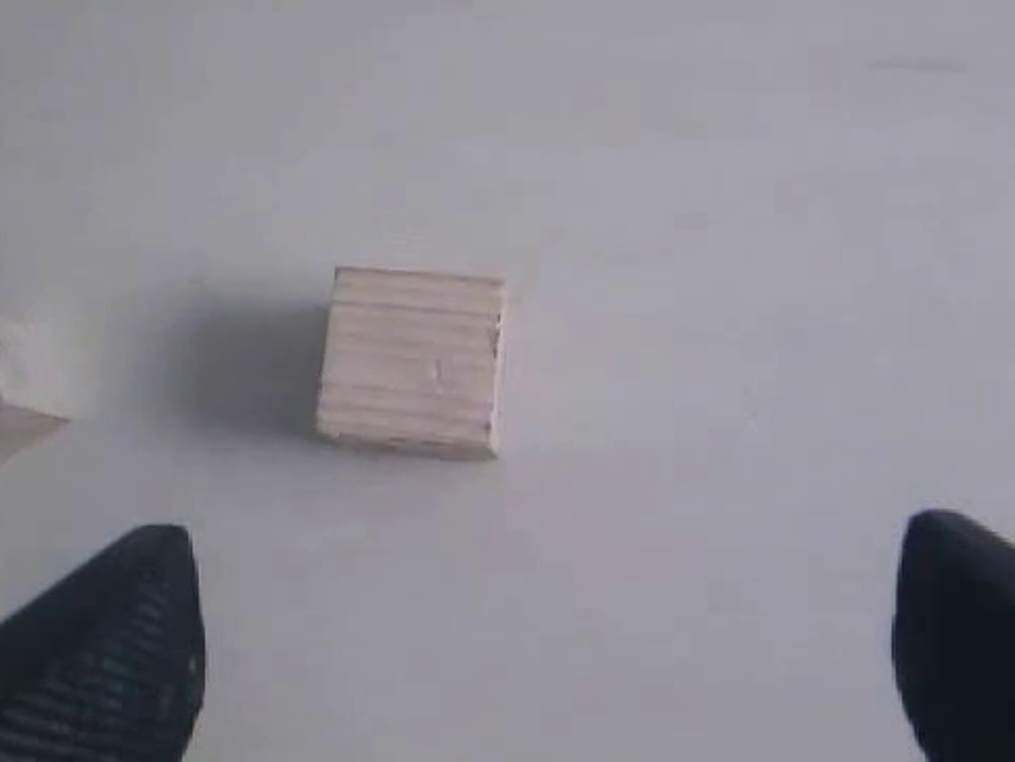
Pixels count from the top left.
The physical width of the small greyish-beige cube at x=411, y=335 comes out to 2.0 inches.
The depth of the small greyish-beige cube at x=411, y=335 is 11.5 inches.
